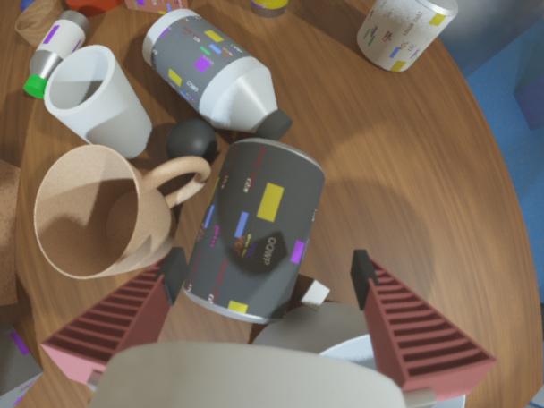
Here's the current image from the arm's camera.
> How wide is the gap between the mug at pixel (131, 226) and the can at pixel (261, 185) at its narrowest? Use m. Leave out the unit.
0.006
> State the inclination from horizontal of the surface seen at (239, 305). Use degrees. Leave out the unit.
5
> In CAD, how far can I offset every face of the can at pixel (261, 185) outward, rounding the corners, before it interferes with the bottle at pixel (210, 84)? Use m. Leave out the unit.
0.010
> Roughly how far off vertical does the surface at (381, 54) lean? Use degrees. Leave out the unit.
0
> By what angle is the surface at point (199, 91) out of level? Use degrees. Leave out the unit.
55
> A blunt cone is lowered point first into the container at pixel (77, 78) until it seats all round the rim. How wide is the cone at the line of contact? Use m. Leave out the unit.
0.048
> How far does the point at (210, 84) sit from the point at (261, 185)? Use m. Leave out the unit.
0.089
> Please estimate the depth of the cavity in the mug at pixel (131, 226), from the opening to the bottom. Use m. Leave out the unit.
0.093
